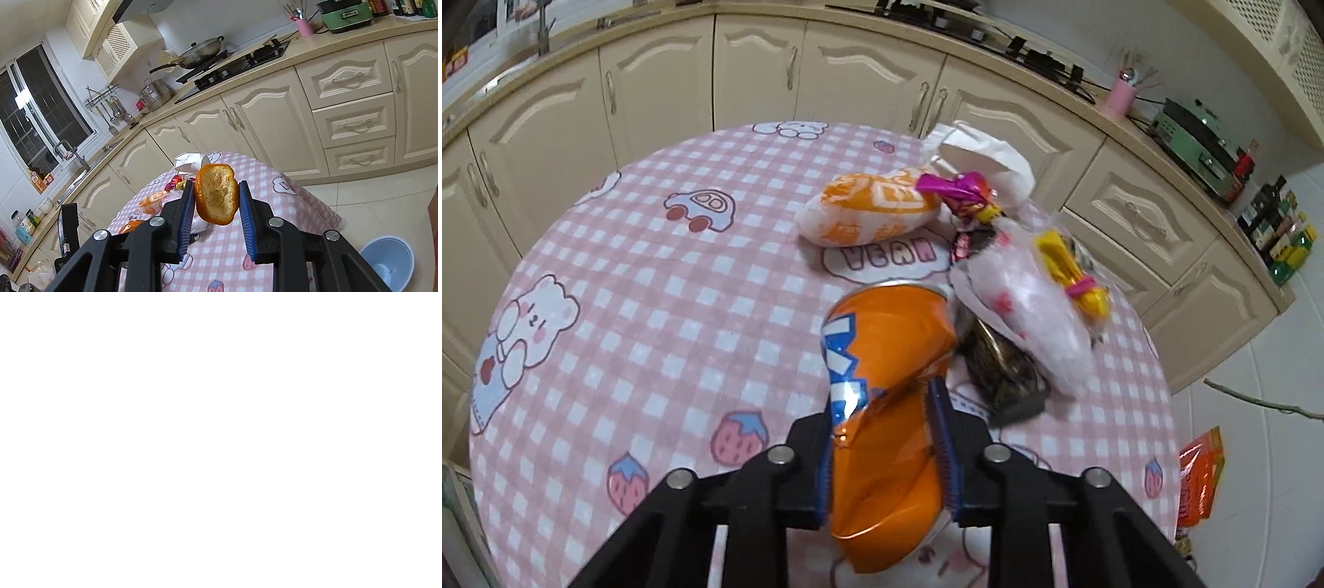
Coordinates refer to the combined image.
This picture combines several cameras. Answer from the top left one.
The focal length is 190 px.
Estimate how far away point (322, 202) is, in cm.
39.8
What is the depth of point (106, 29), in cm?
131.7
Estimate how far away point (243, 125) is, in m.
1.011
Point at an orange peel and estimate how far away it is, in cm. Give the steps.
Location: (216, 195)
Opposite edges: (216, 163), (216, 224)
Span in pixels = 224 - 163 = 61 px
Physical span: about 4.1 cm
Depth = focal length * physical span / span in pixels = 190 * 4.1 / 61 = 12.8 cm
